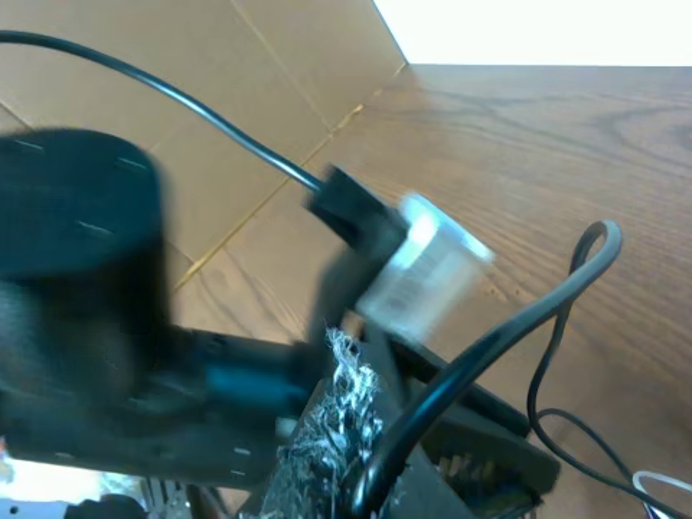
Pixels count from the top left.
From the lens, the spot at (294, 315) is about 641 millimeters away.
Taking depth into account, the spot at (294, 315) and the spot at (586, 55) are 514 millimeters apart.
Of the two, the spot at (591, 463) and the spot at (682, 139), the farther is the spot at (682, 139).
